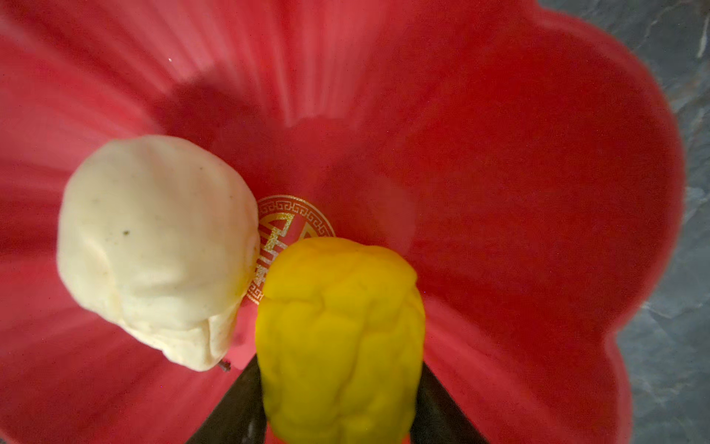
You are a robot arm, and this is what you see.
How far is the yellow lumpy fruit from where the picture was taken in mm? 69 mm
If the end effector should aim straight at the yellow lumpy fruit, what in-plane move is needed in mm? Right by 1 mm, up by 31 mm
